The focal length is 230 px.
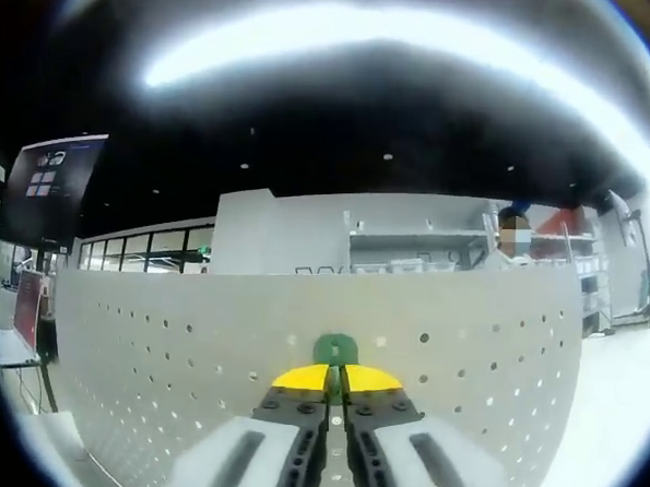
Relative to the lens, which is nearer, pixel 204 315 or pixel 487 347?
pixel 487 347

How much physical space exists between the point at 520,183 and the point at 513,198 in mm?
325

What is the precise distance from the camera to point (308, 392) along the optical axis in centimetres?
7.2

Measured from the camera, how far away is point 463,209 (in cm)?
261.5

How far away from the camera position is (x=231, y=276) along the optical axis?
0.140 metres

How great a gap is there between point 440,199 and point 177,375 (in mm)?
3106

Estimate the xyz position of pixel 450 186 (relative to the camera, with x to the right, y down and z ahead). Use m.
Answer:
(1.615, -0.764, 2.620)

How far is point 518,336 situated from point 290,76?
2.040 meters

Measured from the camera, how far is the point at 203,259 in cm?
341.0

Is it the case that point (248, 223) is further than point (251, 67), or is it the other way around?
point (248, 223)

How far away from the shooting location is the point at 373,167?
8.153 ft

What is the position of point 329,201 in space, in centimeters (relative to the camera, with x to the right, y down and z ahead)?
(5.4, -52.6, 286.1)

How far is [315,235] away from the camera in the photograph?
273.2 centimetres

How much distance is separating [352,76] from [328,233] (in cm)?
173.8

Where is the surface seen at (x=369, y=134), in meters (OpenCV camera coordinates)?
(0.431, -1.076, 2.071)

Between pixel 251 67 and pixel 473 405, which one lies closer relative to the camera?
pixel 473 405

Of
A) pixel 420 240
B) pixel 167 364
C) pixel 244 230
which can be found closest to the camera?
pixel 167 364

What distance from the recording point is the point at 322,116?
1.893 m

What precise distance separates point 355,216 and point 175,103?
238.3cm

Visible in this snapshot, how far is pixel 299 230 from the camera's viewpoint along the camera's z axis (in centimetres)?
277.0

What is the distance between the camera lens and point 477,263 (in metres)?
2.337

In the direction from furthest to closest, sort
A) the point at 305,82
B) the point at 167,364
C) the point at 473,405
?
the point at 305,82, the point at 167,364, the point at 473,405

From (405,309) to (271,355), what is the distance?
0.083 metres
